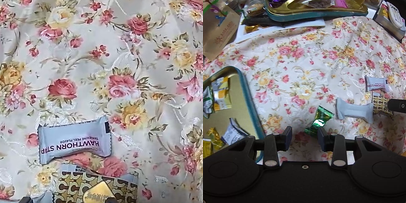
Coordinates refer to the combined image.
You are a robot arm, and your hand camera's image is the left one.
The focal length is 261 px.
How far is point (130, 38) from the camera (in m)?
0.238
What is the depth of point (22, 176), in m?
0.228
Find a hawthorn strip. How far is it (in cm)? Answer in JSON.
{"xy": [74, 140], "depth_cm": 21.5}
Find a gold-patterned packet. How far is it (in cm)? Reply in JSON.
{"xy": [95, 195], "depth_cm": 19.7}
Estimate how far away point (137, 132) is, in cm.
22.0
